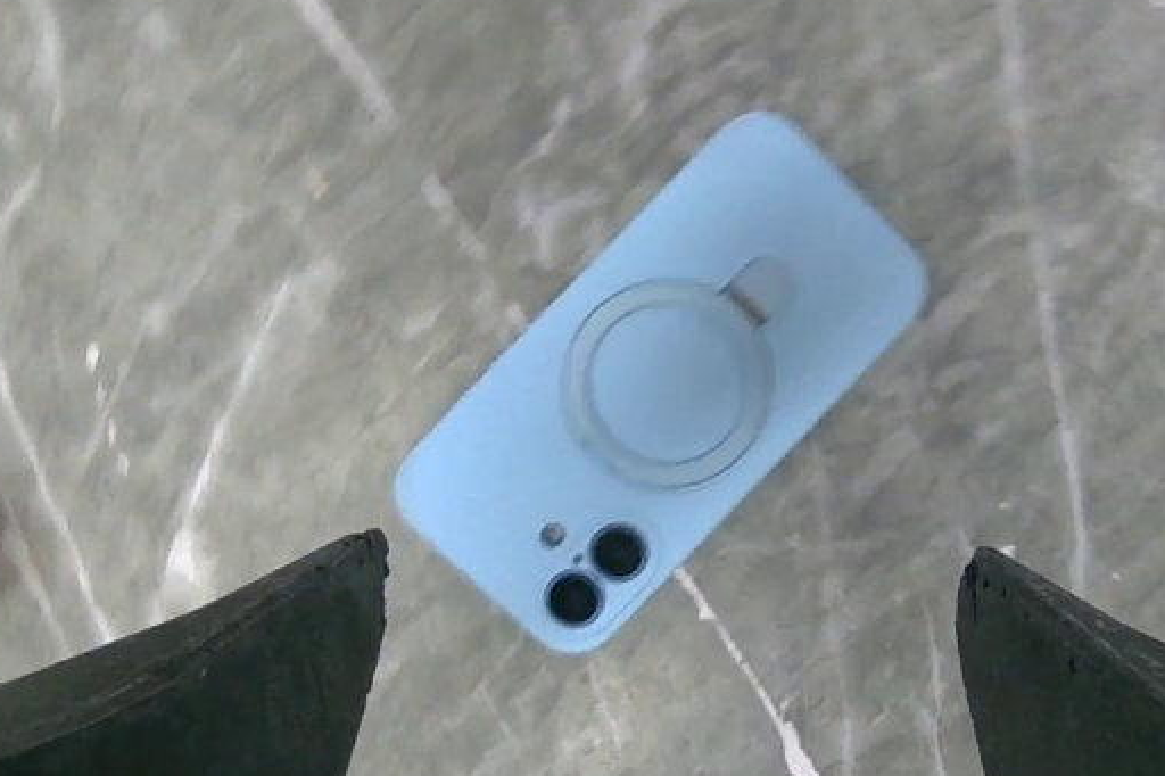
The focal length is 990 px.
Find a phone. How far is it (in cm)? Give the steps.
Pixel: (715, 331)
Opposite edges: (474, 582), (851, 187)
Size in pixels = √((851 - 474)² + (582 - 187)²) = 546 px
Real size ≈ 15.0 cm
Distance = focal length · real size / size in pixels = 990 · 15.0 / 546 = 27.2 cm
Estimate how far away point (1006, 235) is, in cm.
29.1
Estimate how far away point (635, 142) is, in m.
0.274
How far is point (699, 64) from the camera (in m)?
0.274
